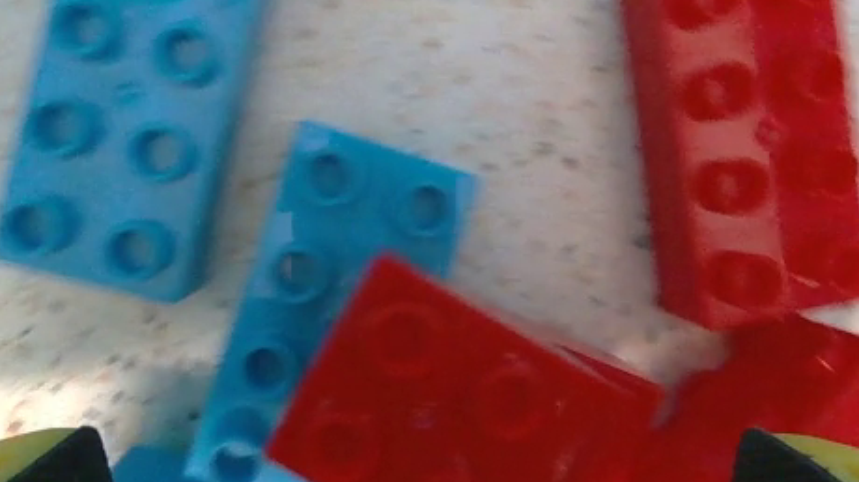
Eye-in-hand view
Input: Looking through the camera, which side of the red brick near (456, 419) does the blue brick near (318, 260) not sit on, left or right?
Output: Right
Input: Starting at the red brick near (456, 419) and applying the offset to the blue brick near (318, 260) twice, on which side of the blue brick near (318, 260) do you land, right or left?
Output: Left
